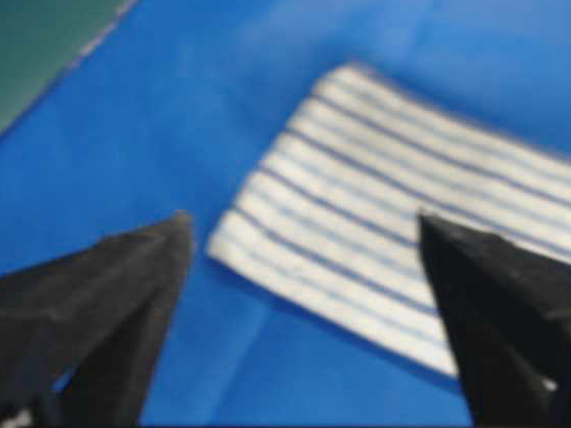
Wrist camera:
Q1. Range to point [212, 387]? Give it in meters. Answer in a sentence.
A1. That's 0.277 m.

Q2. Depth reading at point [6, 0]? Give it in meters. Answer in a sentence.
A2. Point [6, 0] sits about 0.368 m away.

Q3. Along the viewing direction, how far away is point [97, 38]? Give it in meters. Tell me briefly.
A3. Approximately 0.374 m.

